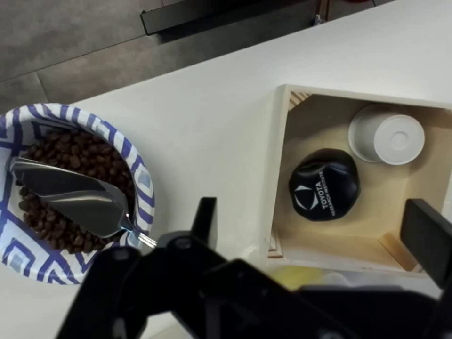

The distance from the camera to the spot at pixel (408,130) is 24.6 cm.
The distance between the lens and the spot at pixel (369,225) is 31.2 cm.
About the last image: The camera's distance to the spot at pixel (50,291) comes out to 34.2 cm.
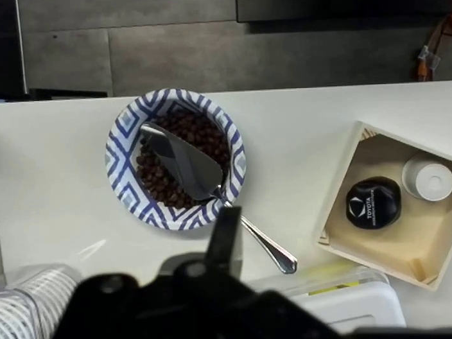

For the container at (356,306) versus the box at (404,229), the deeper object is the box.
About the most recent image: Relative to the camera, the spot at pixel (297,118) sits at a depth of 51.2 cm.
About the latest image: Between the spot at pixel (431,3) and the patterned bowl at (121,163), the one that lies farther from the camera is the spot at pixel (431,3).
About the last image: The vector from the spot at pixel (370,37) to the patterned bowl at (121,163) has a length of 101.7 cm.
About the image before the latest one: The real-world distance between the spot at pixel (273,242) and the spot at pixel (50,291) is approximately 22.8 cm.
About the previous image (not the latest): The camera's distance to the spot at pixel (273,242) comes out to 27.1 cm.
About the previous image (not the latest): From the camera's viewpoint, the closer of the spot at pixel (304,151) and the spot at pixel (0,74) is the spot at pixel (304,151).
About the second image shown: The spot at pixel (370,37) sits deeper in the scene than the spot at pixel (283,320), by 122.6 cm.
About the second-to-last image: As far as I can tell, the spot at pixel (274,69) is 29.0 cm from the camera.
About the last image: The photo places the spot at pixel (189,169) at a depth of 51.6 cm.
